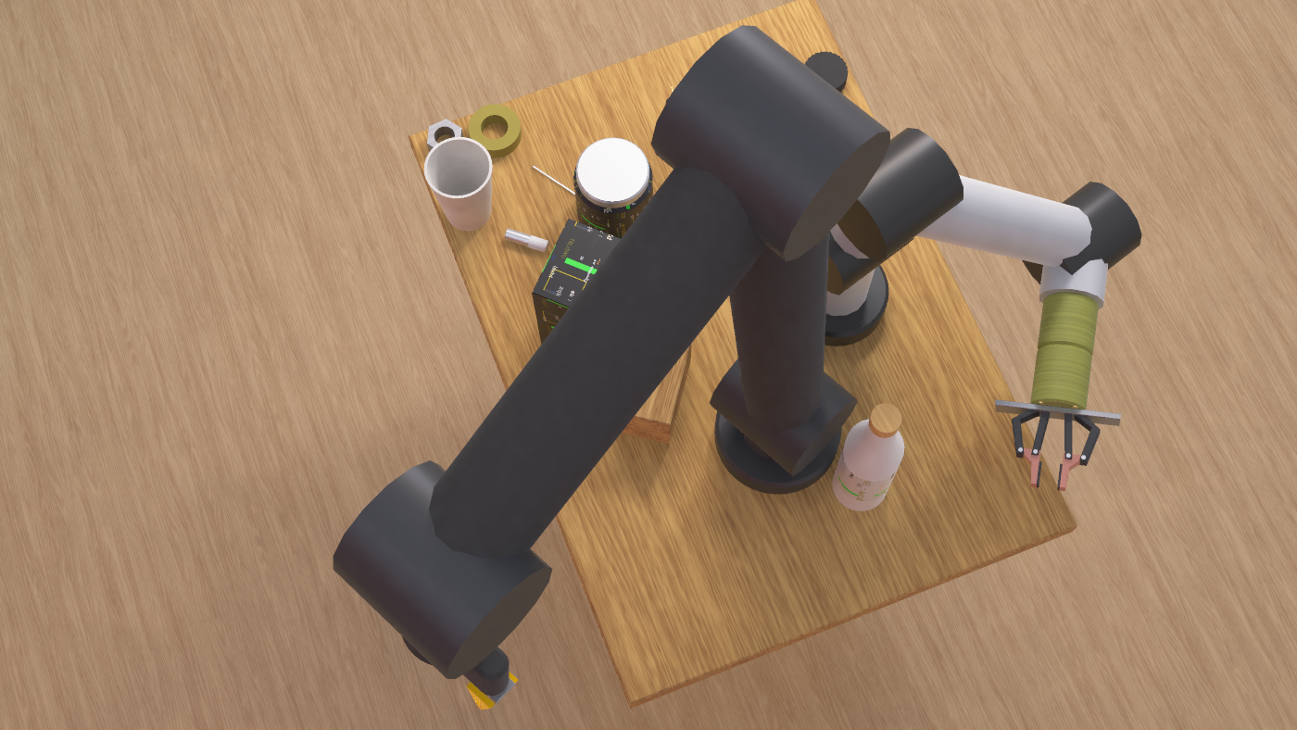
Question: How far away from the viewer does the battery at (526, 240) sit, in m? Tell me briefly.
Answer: 1.94 meters from the camera.

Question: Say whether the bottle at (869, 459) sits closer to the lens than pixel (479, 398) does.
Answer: Yes.

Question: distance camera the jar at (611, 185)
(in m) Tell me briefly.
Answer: Somewhere near 1.86 meters.

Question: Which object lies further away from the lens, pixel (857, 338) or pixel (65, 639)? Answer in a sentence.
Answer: My answer is pixel (65, 639).

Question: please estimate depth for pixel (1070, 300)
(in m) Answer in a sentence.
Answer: That's 1.77 meters.

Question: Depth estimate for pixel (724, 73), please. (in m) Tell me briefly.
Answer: Roughly 1.05 meters.

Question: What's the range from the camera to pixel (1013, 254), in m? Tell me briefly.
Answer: 1.72 meters or so.

